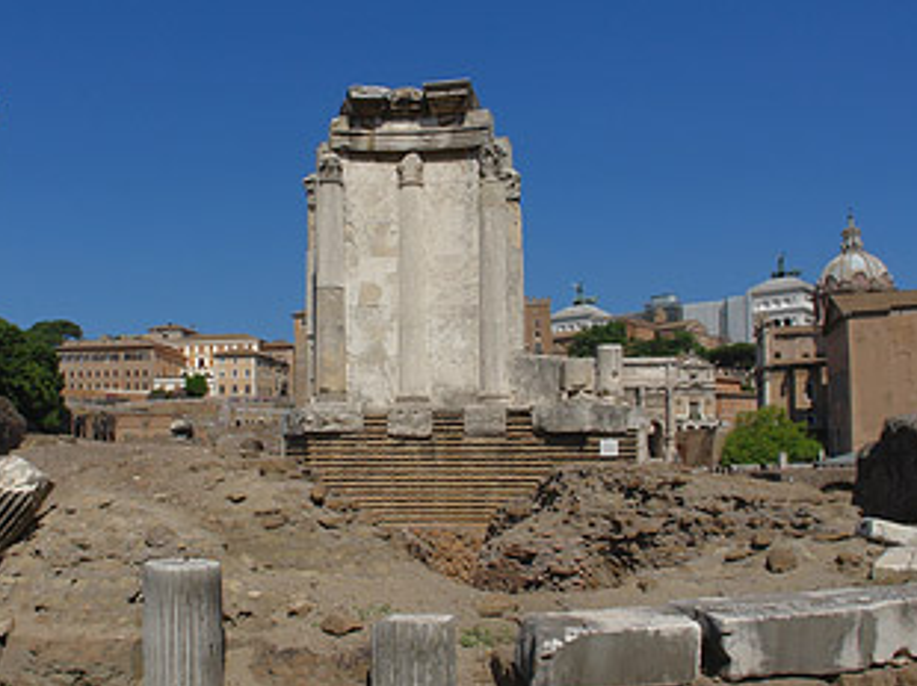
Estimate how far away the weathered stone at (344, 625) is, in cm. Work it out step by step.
Edge pixels: (319, 625), (364, 625)
True size ≈ 26.9 cm
Apparent size = 364 − 319 = 45 px
Focal length ≈ 1230 px
Depth = focal length × true size / apparent size = 1230 × 26.9 / 45 = 735.3 cm
